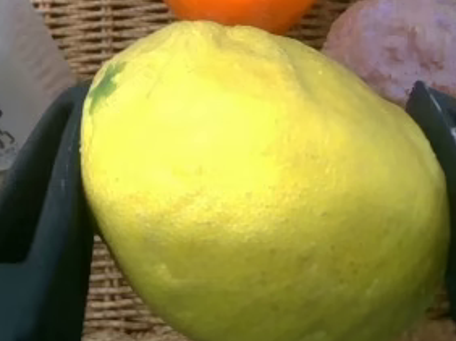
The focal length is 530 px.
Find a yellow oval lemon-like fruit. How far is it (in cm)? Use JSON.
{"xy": [264, 183], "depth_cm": 7.9}
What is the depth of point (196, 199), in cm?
8.0
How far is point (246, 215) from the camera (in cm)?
7.9
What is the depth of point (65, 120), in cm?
10.6
